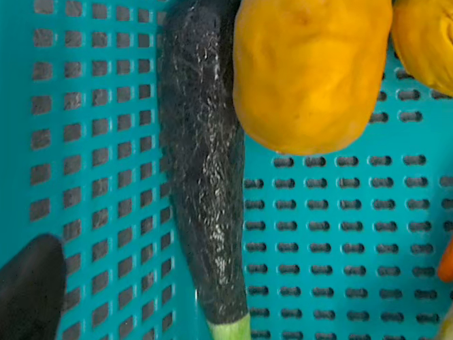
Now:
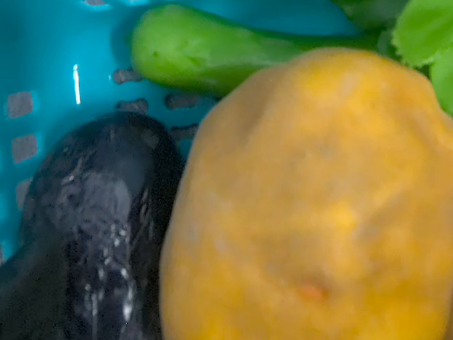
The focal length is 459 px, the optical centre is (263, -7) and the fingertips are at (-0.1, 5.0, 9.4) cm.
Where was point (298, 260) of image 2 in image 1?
[295, 4]
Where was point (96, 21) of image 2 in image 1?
out of view
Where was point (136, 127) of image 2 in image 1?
out of view
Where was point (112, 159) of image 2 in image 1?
[212, 2]
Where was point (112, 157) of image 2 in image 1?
[212, 1]
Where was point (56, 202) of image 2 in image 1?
[184, 19]
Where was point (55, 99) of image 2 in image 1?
out of view
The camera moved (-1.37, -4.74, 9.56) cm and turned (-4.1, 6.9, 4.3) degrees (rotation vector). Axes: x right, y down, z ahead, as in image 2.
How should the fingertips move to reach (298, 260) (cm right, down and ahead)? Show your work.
In image 1: (295, 4)
Lens distortion: small
Without the rotation = (295, 4) rotated by (4.1, -6.9, -4.3) degrees = (239, -29)
Parallax in y = -29 - 260 = -289 px
Pixels from centre = -29 - (-7) = -22 px
Depth = (focal length × move down - pixels from centre × move ahead) / parallax = (459 × (-4.74) - (-22) × 9.56) / (-289) = (-2175.66 - (-210.32)) / (-289) = -1965.34 / (-289) = 6.8 cm
Right of the camera ≈ 0.5 cm
Down from the camera ≈ 3.7 cm
From the fingertips = (right, down, depth) - fingertips = (0.5, 3.7, 6.8) - (-0.1, 5.0, 9.4) = (0.6, -1.3, -2.6) cm
If I closed now, would that point be between the fingertips? no
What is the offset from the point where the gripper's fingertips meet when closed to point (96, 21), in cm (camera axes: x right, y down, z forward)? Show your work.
In image 1: out of view, so can't triangulate
Depth ≈ 12.8 cm
Right of the camera = (x - centre x) × depth / focal length = (96 - 263) × 12.8 / 459 = -4.7 cm
Down from the camera = (y - centre y) × depth / focal length = (21 - (-7)) × 12.8 / 459 = 0.8 cm
From the fingertips = (right, down, depth) - fingertips = (-4.7, 0.8, 12.8) - (-0.1, 5.0, 9.4) = (-4.6, -4.2, 3.4) cm
If I closed now, would that point be between the fingertips? no
